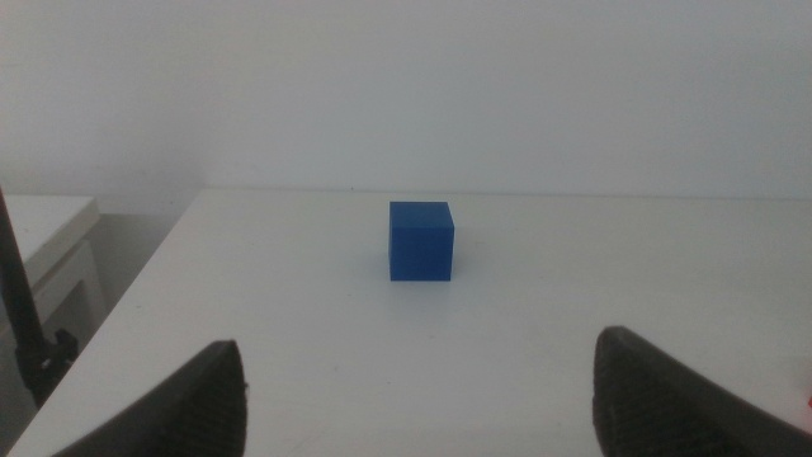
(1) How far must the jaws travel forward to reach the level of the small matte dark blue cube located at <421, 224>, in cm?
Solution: 34.2
